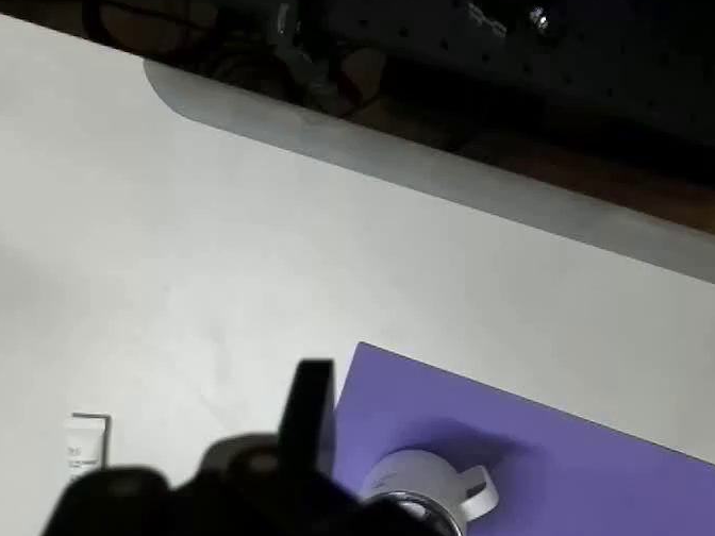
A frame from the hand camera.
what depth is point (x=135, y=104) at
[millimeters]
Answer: 635 mm
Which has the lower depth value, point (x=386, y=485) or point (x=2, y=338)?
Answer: point (x=386, y=485)
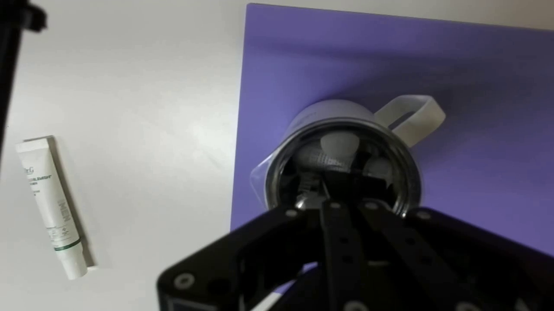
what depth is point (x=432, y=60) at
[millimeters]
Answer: 240 mm
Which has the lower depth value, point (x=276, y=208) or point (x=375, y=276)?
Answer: point (x=375, y=276)
